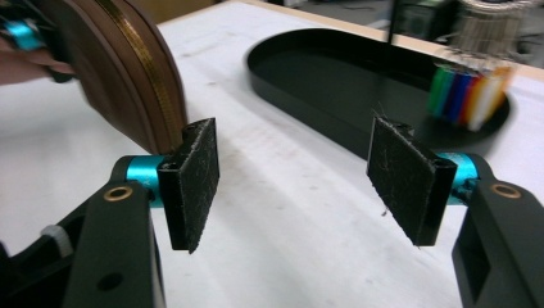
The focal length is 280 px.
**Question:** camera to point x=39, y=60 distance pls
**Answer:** about 26 cm

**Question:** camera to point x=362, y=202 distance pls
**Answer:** about 21 cm

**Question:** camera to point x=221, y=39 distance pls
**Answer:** about 49 cm

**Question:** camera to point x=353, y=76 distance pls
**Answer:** about 35 cm

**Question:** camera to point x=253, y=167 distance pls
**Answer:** about 25 cm

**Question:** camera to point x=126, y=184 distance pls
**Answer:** about 8 cm

